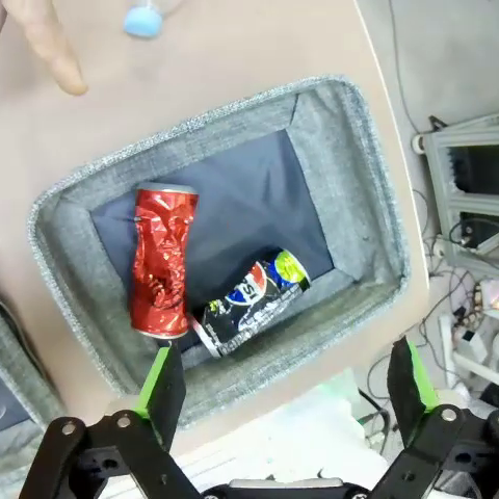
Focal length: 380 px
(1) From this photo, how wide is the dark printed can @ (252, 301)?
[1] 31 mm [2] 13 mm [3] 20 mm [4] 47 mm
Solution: [4] 47 mm
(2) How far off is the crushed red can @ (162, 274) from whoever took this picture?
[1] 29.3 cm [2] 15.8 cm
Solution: [1] 29.3 cm
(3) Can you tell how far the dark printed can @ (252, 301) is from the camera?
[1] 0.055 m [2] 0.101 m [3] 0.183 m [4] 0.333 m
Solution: [4] 0.333 m
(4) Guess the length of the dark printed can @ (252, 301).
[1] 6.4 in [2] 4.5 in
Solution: [2] 4.5 in
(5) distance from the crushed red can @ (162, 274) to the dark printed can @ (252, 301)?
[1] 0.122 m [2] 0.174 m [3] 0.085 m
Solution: [3] 0.085 m
